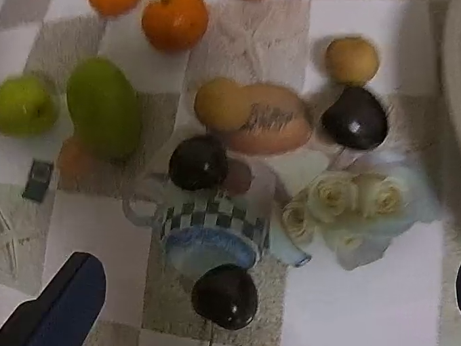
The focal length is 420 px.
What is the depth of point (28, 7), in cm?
27.6
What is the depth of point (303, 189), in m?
0.18
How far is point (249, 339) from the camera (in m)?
0.16
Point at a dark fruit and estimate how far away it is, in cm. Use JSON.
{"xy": [224, 296], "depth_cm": 15.4}
